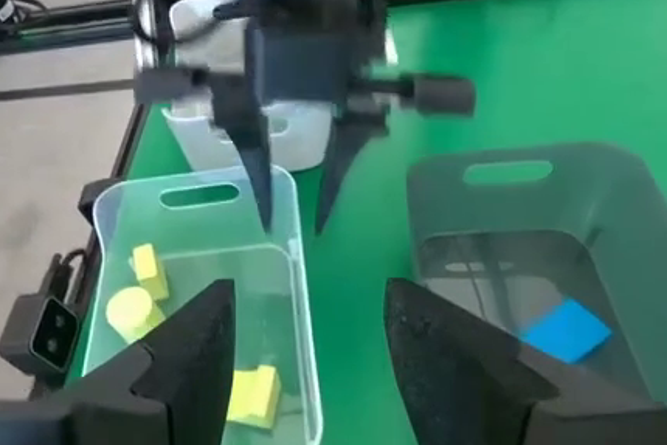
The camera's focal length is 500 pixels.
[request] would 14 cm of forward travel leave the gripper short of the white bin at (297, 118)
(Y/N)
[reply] Y.
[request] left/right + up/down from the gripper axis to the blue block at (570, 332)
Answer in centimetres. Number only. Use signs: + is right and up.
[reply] 17.2, -11.4
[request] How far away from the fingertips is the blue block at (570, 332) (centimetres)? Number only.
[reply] 25.8
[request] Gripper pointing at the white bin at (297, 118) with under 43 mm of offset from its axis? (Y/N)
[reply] Y.
